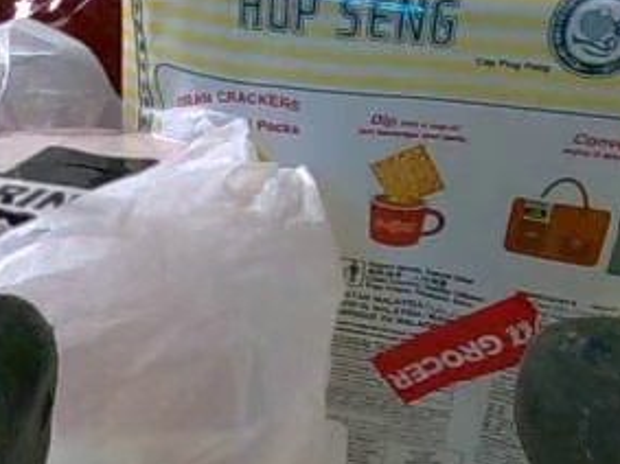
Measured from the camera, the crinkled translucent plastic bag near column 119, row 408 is 127 millimetres away.
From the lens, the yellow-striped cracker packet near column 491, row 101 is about 186 millimetres away.
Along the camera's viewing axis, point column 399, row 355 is 223 millimetres out.
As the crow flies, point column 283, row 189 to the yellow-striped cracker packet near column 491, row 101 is 49 millimetres.
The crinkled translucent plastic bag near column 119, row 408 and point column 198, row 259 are 29 millimetres apart.
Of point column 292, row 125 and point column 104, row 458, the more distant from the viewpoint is point column 292, row 125.
